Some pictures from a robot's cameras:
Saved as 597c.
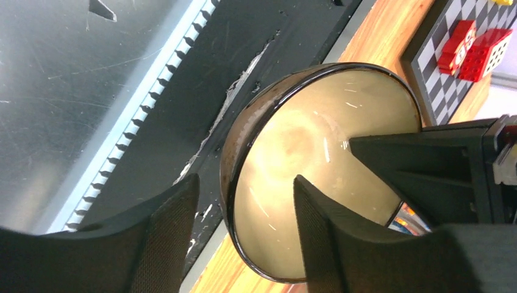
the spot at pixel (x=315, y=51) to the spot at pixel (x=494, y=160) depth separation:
14.3 centimeters
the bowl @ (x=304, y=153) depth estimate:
18.8 centimeters
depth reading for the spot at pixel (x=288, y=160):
18.5 centimeters
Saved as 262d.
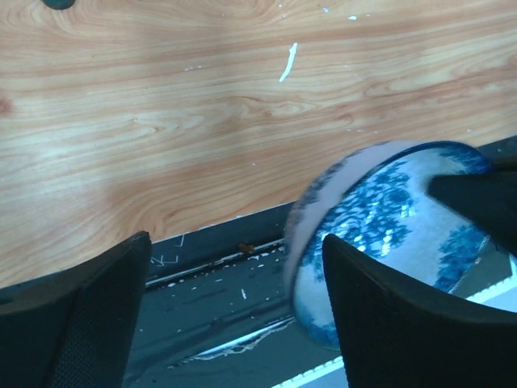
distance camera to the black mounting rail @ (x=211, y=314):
27.5 centimeters
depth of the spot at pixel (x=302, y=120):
28.9 centimeters
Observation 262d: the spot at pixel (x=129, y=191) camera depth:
24.4 centimeters
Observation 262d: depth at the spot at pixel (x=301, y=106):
28.7 centimeters
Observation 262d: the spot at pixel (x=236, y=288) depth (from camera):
28.1 centimeters
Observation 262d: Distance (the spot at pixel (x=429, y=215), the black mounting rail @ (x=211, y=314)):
17.4 centimeters
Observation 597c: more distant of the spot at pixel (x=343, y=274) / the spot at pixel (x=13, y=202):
the spot at pixel (x=13, y=202)
